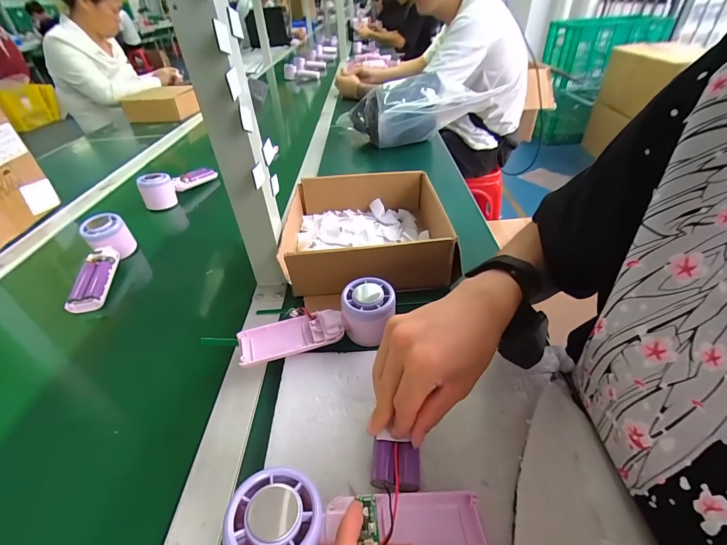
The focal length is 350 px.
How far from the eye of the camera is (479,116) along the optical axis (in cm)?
121.5

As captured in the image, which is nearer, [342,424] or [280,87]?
[342,424]

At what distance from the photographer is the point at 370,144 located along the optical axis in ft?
2.855

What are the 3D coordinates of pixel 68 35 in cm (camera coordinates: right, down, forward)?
(-110.3, -88.8, 129.5)

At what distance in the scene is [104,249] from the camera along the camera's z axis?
19.93 inches

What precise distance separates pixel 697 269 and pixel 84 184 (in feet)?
6.010

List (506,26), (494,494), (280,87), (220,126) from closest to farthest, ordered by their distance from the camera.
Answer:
(494,494)
(220,126)
(506,26)
(280,87)

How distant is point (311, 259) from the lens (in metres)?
0.394

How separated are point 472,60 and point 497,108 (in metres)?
0.188

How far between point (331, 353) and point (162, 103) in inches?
46.14

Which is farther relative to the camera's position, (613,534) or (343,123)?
(343,123)

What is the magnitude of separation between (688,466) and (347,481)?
21.7 cm

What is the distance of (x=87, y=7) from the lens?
4.318 feet

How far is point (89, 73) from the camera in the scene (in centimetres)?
130.9

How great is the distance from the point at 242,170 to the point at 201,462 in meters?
0.279

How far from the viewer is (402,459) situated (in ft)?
0.857

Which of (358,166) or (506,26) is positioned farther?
(506,26)

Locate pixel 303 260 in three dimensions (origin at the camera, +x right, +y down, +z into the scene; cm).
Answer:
(-6.8, -1.3, 39.4)

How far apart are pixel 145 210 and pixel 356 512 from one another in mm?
662

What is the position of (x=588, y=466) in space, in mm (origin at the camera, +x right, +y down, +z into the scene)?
(165, 143, 255)

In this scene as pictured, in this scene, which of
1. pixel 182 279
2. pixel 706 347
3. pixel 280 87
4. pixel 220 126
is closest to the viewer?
pixel 706 347

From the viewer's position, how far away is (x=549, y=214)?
358 millimetres

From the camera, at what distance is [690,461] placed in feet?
0.660
